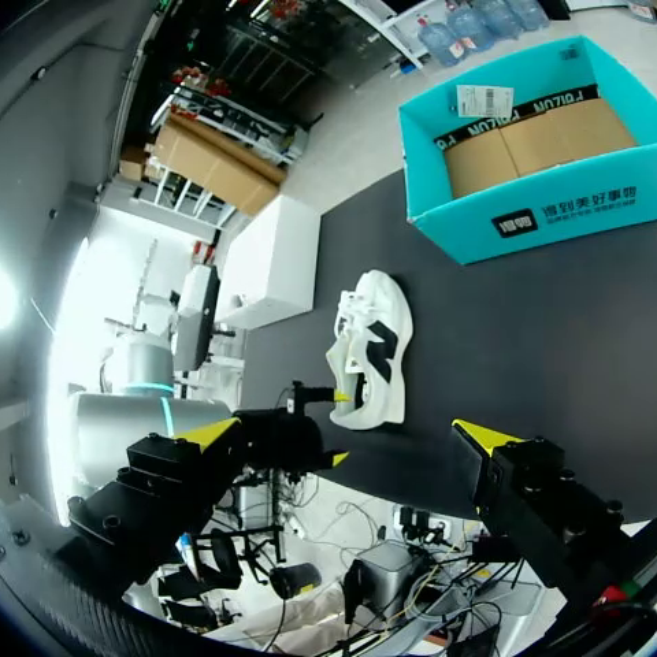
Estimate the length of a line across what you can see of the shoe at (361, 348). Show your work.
True span ≈ 12.0 cm
Endpoints: (332, 346), (403, 353)
Span in the image = √((403 - 332)² + (353 - 346)²) = 71 px
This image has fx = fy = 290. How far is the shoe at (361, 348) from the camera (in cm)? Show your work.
Depth = focal length · true span / span in the image = 290 · 12.0 / 71 = 49.0 cm
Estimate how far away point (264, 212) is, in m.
0.796
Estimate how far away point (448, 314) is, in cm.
45.8
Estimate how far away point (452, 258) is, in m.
0.473
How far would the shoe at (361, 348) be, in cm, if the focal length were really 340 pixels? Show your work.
Depth = focal length · true span / span in the image = 340 · 12.0 / 71 = 57.5 cm
